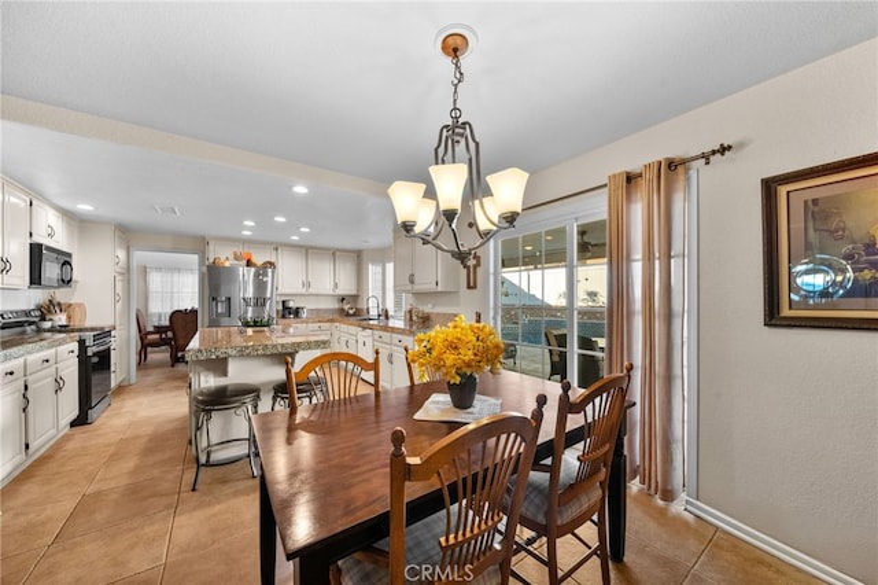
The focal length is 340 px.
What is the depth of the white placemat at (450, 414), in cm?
154.2
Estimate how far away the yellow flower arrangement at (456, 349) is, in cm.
143.8
